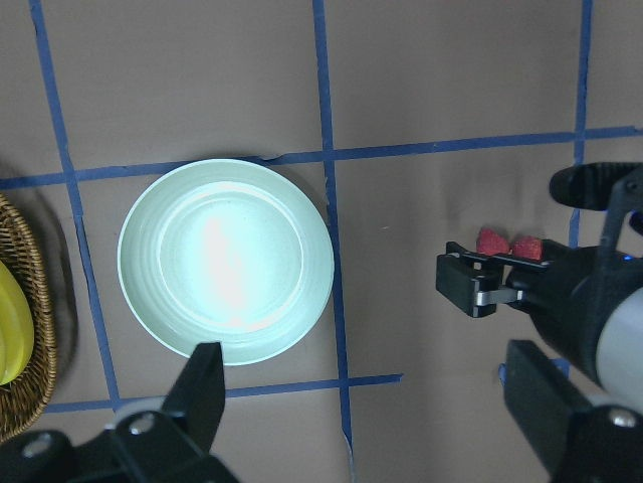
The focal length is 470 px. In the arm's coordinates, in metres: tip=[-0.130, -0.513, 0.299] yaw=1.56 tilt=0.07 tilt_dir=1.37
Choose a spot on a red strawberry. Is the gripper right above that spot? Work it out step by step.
Red strawberry: pixel (492, 244)
Where the gripper would land: (328, 213)
Offset right in the picture ≈ 0.153 m
Offset up in the picture ≈ -0.030 m
Picture right, in the arm's axes = (cos(yaw), sin(yaw)) = (cos(1.56), sin(1.56)) = (0.011, 1.000)
Picture up, in the arm's axes = (-sin(yaw), cos(yaw)) = (-1.000, 0.011)
Move = offset right × picture right + offset up × picture up = 0.153 × (0.011, 1.000) + (-0.030) × (-1.000, 0.011) = (0.032, 0.153) m
New position = tip + move = (-0.130, -0.513) + (0.032, 0.153) = (-0.098, -0.360) m
Distance to move = √(0.032² + 0.153²) = 0.156 m
Lined up (within 0.02 m)? 0.156 ≥ 0.02, so no
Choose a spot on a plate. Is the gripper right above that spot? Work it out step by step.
Plate: pixel (226, 249)
Where the gripper would land: (328, 213)
Offset right in the picture ≈ -0.098 m
Offset up in the picture ≈ -0.031 m
Picture right, in the arm's axes = (cos(yaw), sin(yaw)) = (cos(1.56), sin(1.56)) = (0.011, 1.000)
Picture up, in the arm's axes = (-sin(yaw), cos(yaw)) = (-1.000, 0.011)
Move = offset right × picture right + offset up × picture up = -0.098 × (0.011, 1.000) + (-0.031) × (-1.000, 0.011) = (0.030, -0.098) m
New position = tip + move = (-0.130, -0.513) + (0.030, -0.098) = (-0.100, -0.611) m
Distance to move = √(0.030² + (-0.098)²) = 0.102 m
Lined up (within 0.02 m)? 0.102 ≥ 0.02, so no
